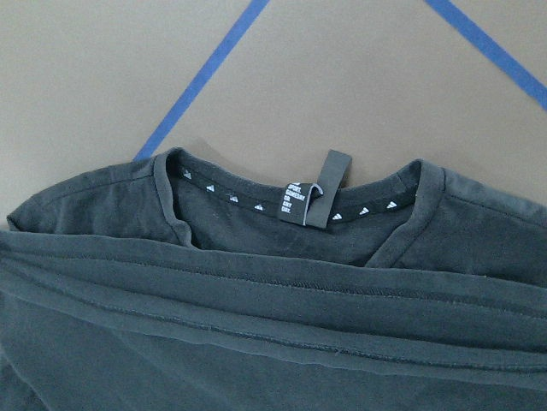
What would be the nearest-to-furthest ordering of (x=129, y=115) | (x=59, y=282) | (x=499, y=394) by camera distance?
1. (x=499, y=394)
2. (x=59, y=282)
3. (x=129, y=115)

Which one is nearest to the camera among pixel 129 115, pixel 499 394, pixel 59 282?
pixel 499 394

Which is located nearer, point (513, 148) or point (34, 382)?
point (513, 148)

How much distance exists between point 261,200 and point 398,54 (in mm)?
137

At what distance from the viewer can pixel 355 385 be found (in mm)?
259

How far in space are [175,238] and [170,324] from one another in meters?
0.063

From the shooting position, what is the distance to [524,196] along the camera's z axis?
257mm

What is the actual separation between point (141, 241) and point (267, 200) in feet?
0.312

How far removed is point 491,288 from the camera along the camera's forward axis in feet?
0.788

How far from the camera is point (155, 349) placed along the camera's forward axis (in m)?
0.280

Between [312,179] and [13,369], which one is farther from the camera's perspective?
[13,369]

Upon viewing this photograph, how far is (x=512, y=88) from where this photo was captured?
0.250 metres

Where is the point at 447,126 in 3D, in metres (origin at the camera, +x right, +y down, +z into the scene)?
(0.114, -0.051, 0.261)

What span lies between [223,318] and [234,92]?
161mm

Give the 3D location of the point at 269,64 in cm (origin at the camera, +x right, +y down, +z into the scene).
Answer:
(-0.4, -10.0, 28.2)

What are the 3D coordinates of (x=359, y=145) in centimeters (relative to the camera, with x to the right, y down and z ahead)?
(5.9, -4.1, 27.6)

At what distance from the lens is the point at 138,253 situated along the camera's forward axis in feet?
0.926

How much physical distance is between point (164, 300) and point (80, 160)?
0.470ft

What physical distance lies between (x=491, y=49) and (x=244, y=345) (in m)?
0.247

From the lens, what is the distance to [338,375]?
0.260m

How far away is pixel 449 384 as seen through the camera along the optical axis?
9.78 inches

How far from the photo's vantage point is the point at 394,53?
263 mm
